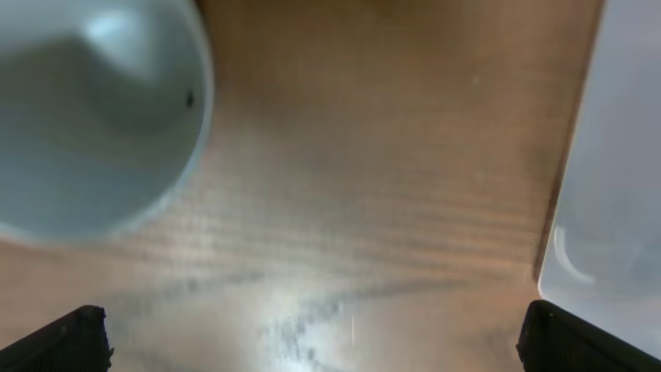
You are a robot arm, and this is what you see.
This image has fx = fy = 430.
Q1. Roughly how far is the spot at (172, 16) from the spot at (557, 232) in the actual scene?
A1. 21.0 centimetres

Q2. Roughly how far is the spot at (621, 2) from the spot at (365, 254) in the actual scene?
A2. 16.5 centimetres

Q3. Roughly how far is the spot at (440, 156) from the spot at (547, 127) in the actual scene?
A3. 5.5 centimetres

